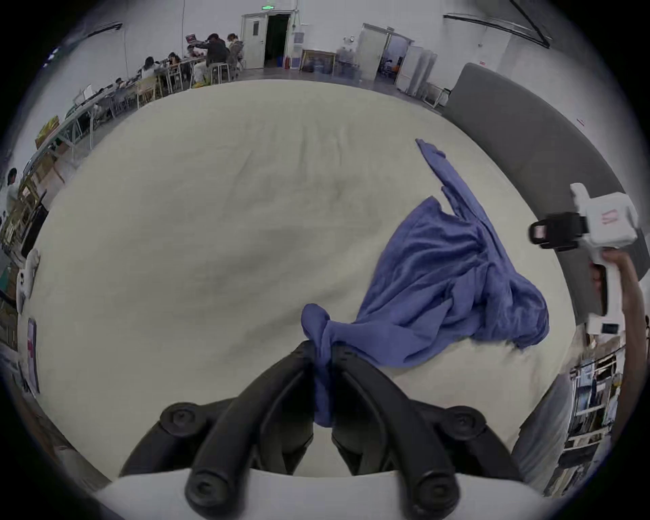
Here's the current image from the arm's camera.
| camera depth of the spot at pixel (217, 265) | 0.19 meters |
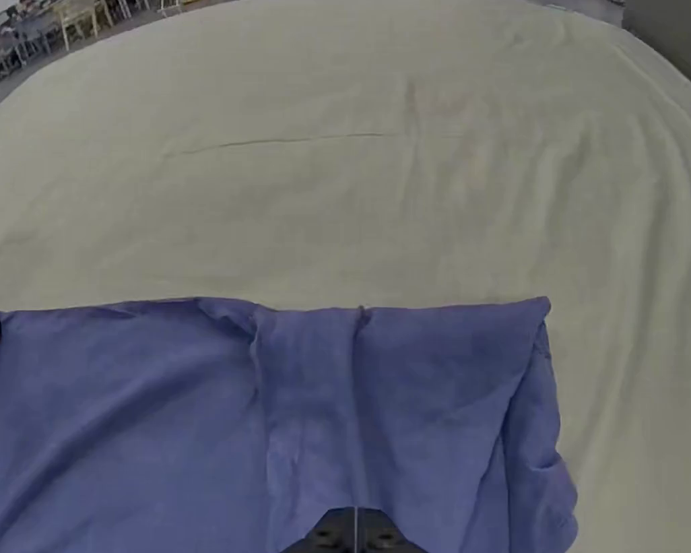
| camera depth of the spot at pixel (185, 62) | 0.61 meters |
